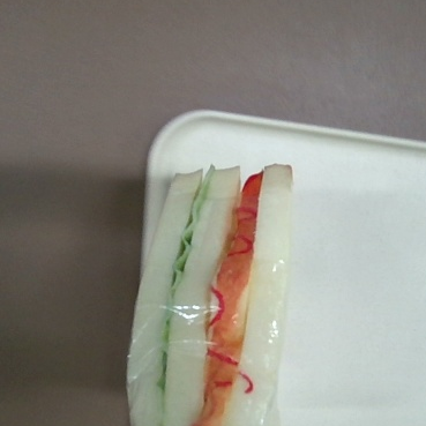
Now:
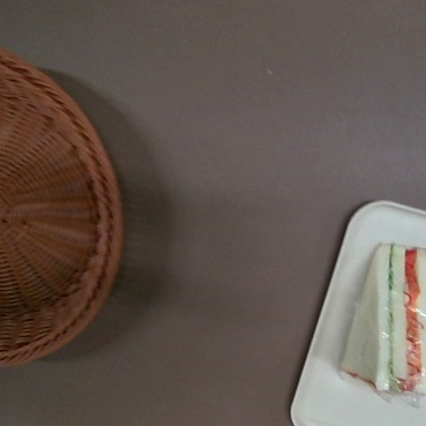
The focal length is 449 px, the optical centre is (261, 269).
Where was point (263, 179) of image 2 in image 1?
out of view
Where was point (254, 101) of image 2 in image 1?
out of view
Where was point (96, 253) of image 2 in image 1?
out of view
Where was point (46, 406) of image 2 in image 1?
out of view
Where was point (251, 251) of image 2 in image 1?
[9, 227]
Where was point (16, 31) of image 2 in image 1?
out of view
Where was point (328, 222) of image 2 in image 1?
[123, 161]
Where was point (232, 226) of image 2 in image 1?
out of view
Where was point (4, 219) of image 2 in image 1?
out of view
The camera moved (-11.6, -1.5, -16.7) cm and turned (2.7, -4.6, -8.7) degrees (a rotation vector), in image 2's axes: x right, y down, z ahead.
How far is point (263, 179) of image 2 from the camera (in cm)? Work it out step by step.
Match in image 1: out of view, so can't triangulate
Estimated depth ~ 43.4 cm
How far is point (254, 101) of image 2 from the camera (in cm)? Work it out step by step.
Match in image 1: out of view, so can't triangulate
Estimated depth ~ 41.8 cm
